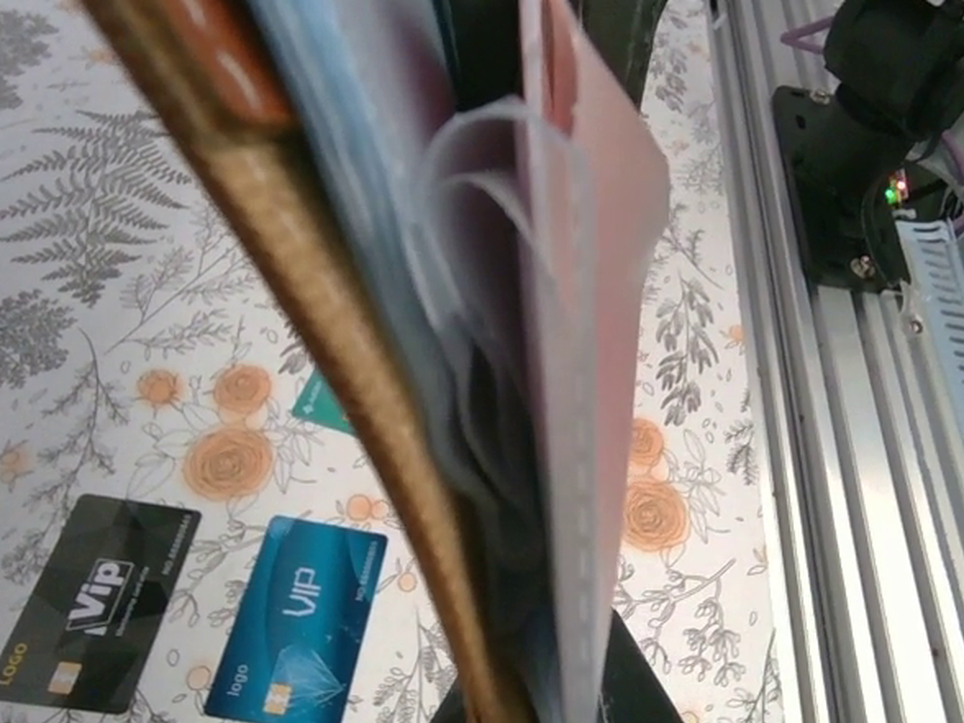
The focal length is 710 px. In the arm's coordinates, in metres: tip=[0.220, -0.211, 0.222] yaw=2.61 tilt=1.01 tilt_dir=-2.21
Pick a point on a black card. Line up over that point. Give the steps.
Black card: pixel (72, 654)
Spot straight below the gripper: (560, 648)
Gap right in the picture ≈ -0.161 m
Gap up in the picture ≈ 0.040 m
Picture right, in the arm's axes = (cos(yaw), sin(yaw)) = (cos(2.61), sin(2.61)) = (-0.862, 0.507)
Picture up, in the arm's axes = (-sin(yaw), cos(yaw)) = (-0.507, -0.862)
Move = gap right * picture right + gap up * picture up = -0.161 * (-0.862, 0.507) + 0.040 * (-0.507, -0.862) = (0.119, -0.116) m
Goal = tip + move = (0.220, -0.211) + (0.119, -0.116) = (0.339, -0.327) m
Distance to move = sqrt(0.119^2 + (-0.116)^2) = 0.166 m
Lined up to begin with (within 0.02 m)? 0.166 >= 0.02, so no
